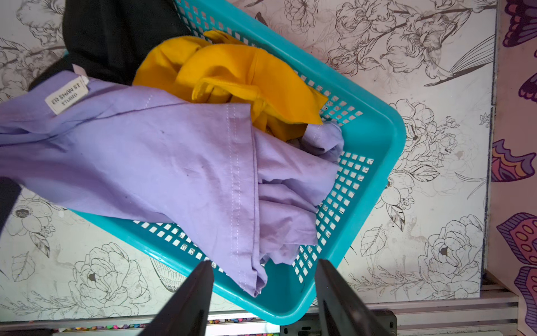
Input: How much space is there between your fingertips and the teal basket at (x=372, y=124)?
(A) 11.9 centimeters
(B) 19.7 centimeters
(C) 32.5 centimeters
Output: B
